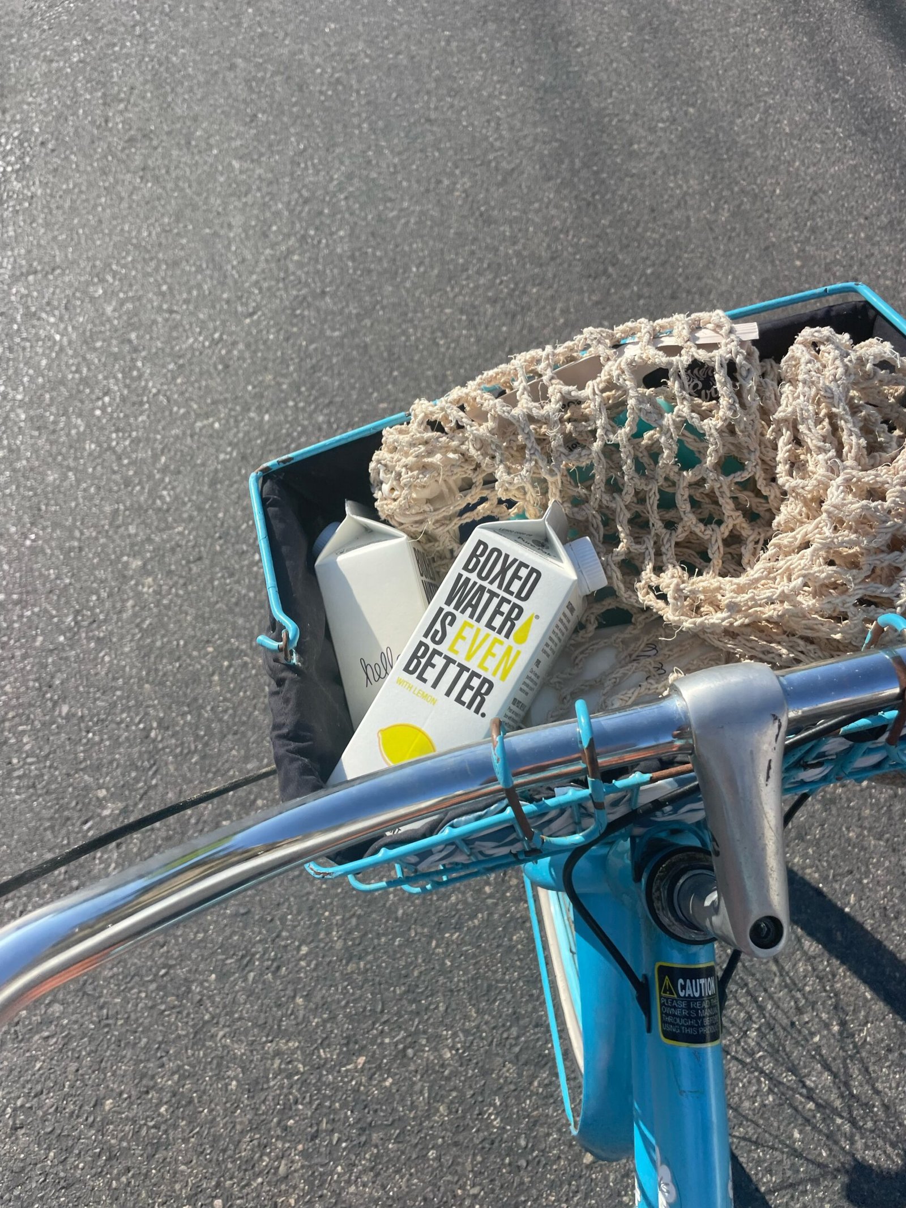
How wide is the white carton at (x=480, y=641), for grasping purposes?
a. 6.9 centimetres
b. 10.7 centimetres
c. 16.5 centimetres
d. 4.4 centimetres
a.

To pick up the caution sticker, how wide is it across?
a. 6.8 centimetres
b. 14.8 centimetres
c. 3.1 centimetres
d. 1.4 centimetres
c.

